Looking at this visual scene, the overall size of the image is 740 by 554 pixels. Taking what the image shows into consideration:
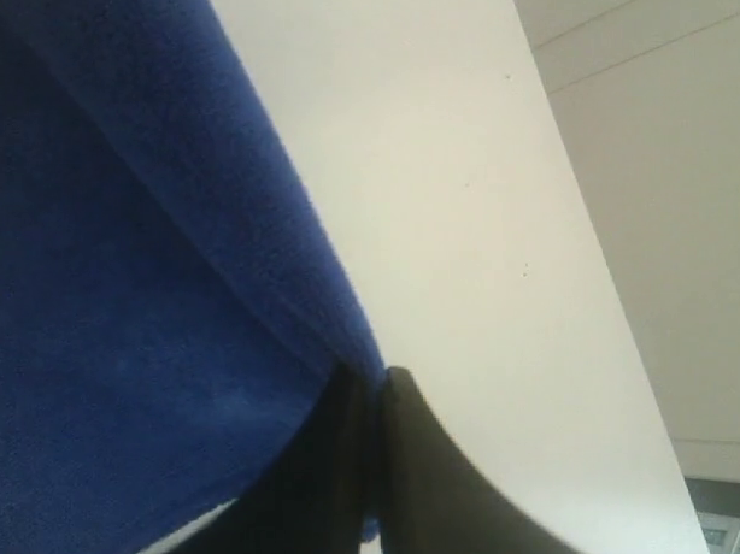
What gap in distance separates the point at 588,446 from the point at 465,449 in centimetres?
10.8

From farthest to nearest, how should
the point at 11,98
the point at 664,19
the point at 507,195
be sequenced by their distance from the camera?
the point at 664,19 > the point at 507,195 > the point at 11,98

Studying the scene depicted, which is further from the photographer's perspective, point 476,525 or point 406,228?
point 406,228

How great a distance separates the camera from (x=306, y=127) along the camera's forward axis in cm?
25.0

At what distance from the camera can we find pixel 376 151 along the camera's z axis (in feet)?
0.902

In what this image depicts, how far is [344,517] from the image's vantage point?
7.1 cm

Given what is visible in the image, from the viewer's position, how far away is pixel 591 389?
36.1 cm

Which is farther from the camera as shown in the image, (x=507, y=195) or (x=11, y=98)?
(x=507, y=195)

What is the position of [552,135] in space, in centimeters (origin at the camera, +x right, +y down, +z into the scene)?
(11.9, -9.3, 38.6)

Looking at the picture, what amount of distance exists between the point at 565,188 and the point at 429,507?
34.7 cm

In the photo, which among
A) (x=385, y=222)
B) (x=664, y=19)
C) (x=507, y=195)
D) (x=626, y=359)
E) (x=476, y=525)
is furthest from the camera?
(x=664, y=19)

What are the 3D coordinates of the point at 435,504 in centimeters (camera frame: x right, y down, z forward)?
(0.8, 2.7, 7.3)

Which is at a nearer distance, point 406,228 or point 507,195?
point 406,228

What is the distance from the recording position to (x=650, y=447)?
1.302 ft

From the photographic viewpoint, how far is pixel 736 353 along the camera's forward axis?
2.070 ft

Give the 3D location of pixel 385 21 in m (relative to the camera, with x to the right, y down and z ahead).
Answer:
(0.008, -0.128, 0.294)

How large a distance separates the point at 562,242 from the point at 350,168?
0.561 ft

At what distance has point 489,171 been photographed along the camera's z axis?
1.091 feet

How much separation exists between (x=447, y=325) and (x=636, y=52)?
44.6cm

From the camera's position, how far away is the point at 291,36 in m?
0.252

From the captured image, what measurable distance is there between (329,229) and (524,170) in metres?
0.161

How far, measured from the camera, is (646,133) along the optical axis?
603 mm

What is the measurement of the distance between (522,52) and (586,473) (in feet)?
0.851
